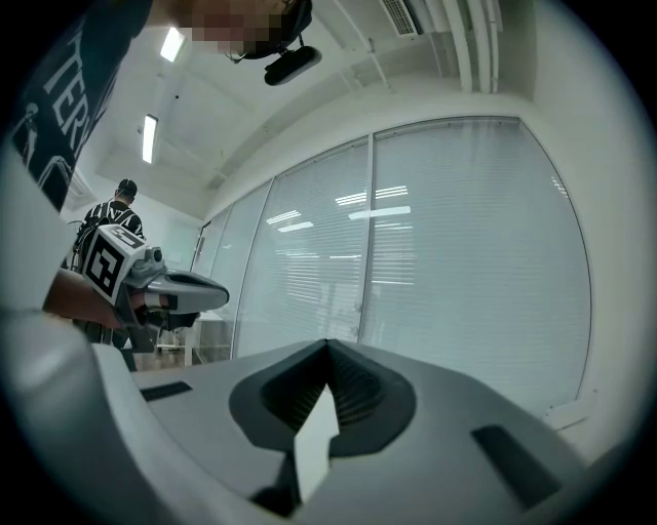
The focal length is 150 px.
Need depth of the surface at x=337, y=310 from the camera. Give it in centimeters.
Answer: I'd estimate 72.1 cm.
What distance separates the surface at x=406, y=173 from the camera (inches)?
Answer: Looks like 28.7 in.
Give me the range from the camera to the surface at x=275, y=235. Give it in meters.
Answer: I'd say 1.159 m.
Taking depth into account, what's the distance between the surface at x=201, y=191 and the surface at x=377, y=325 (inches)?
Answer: About 194.4 in.
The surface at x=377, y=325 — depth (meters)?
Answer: Close to 0.613 m.
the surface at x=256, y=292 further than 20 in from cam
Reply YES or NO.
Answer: YES
